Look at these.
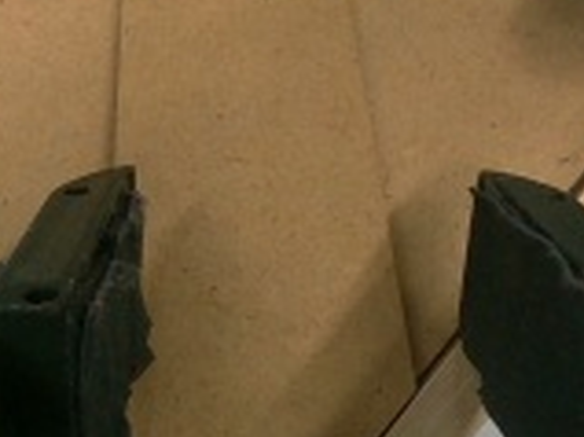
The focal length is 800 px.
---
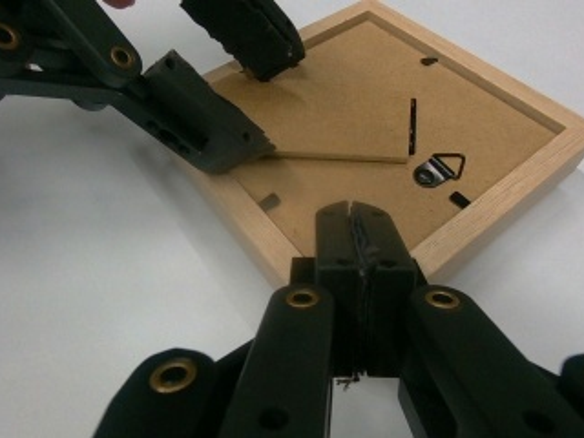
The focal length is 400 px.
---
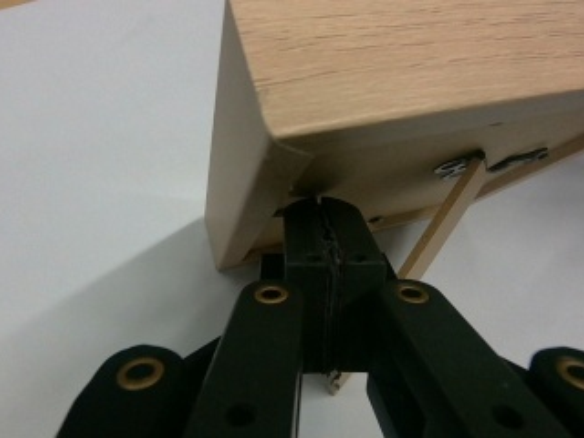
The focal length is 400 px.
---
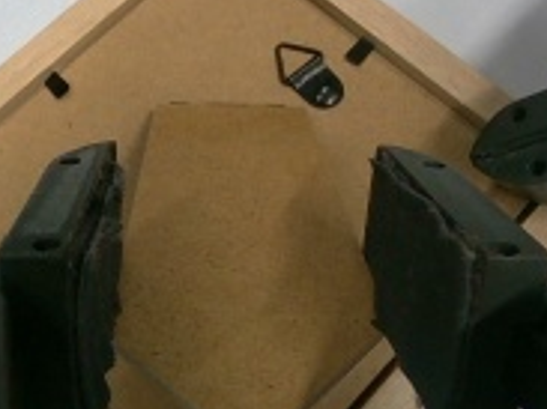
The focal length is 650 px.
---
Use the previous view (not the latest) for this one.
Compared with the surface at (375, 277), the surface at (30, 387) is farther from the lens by 0.054 meters.
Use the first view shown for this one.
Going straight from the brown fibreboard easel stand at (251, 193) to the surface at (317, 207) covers 0.010 meters.
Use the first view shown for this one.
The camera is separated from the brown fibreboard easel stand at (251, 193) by 0.113 meters.
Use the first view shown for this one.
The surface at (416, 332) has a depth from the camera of 0.112 meters.
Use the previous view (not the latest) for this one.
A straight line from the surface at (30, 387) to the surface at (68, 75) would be 0.180 meters long.
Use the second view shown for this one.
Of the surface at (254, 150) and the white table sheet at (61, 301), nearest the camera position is the surface at (254, 150).
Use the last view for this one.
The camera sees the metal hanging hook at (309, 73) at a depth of 0.155 meters.
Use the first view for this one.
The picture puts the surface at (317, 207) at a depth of 0.113 meters.
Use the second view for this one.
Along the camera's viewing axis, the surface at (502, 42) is 0.211 meters out.
